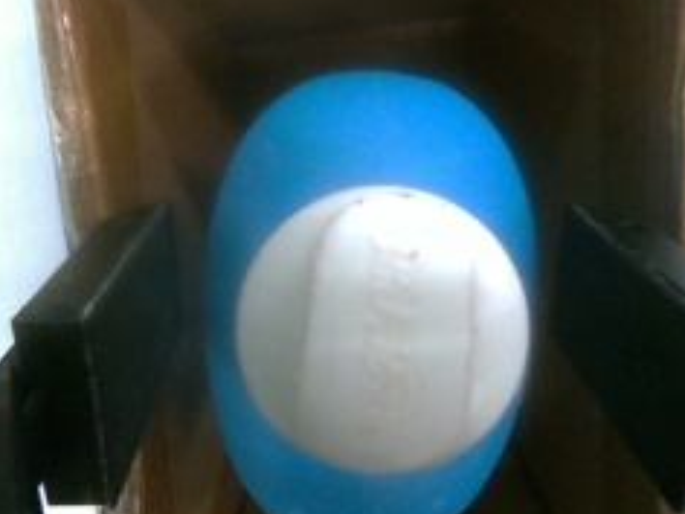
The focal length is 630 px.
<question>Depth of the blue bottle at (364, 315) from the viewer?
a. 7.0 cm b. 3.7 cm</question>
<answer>a.</answer>
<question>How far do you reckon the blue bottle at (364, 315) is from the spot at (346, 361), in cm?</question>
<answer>0.6 cm</answer>
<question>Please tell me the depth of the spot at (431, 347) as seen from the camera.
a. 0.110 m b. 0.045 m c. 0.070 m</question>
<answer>c.</answer>
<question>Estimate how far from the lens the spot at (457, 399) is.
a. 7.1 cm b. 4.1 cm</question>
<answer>a.</answer>
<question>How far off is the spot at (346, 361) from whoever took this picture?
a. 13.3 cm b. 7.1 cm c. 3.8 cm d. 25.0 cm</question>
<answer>b.</answer>
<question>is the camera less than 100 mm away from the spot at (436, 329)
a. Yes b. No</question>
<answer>a.</answer>
